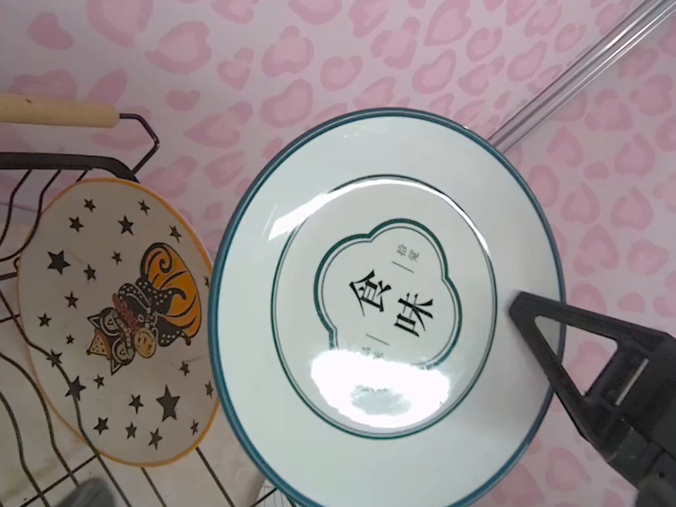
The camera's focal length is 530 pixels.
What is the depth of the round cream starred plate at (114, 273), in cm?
41.2
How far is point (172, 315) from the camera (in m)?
0.42
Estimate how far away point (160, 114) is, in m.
0.59
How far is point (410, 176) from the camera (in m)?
0.30
